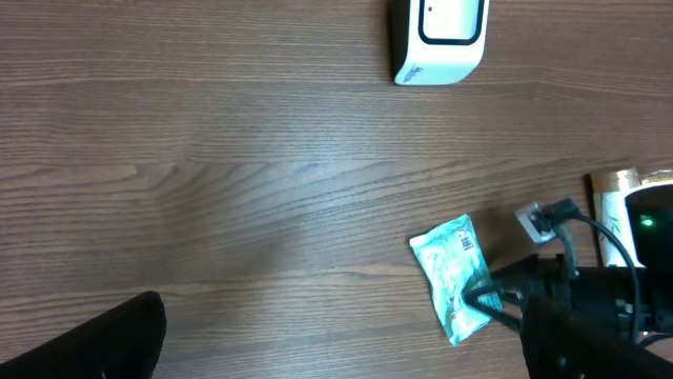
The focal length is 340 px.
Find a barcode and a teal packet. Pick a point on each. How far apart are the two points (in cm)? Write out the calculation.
Barcode: pixel (466, 240), depth ≈ 41.3 cm
Teal packet: pixel (447, 251), depth ≈ 40.8 cm
Offset across the image ≈ 2.7 cm
Depth offset = 41.3 - 40.8 = 0.5 cm
Distance = √(offset across the image² + depth offset²) = √(2.7² + 0.5²) = 2.7 cm
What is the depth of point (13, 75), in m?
0.328
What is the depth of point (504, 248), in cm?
43.4
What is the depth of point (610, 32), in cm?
48.3
